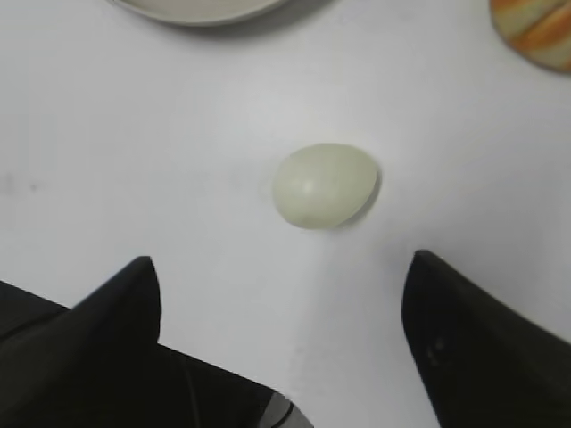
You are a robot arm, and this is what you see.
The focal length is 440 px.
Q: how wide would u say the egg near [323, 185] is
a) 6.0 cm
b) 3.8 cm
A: a) 6.0 cm
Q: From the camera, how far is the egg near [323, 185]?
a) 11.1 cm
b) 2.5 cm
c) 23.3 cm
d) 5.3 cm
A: c) 23.3 cm
